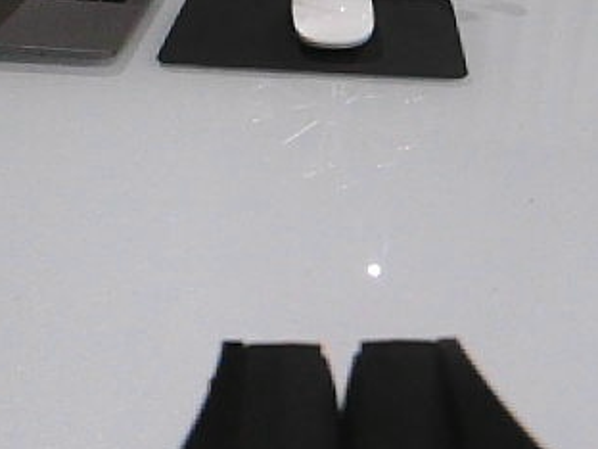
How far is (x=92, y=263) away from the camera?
431mm

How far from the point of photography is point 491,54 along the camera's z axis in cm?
65.4

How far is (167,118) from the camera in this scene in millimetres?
556

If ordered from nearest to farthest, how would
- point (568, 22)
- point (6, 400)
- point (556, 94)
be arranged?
point (6, 400) → point (556, 94) → point (568, 22)

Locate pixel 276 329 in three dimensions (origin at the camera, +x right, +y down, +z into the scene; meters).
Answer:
(-0.009, 0.043, 0.396)

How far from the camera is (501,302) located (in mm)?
416

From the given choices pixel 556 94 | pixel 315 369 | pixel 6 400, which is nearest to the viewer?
pixel 315 369

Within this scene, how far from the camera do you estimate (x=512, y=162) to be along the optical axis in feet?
1.717

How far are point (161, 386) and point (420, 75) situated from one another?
1.065ft

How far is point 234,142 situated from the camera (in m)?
0.531

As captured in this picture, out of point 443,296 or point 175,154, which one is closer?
point 443,296

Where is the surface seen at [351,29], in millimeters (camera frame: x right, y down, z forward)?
(36, -132, 631)

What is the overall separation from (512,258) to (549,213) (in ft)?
0.157

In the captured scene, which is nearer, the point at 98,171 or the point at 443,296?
the point at 443,296

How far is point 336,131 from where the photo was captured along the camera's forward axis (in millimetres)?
548

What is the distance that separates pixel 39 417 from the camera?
0.352m

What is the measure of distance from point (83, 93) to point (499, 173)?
257mm

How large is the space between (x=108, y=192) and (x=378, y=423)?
397 millimetres

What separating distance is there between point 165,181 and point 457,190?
153 millimetres

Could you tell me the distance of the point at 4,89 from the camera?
581 mm

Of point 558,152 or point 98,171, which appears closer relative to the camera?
point 98,171

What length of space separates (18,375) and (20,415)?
0.071ft

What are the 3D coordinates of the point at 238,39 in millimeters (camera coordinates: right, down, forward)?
(-43, -130, 659)
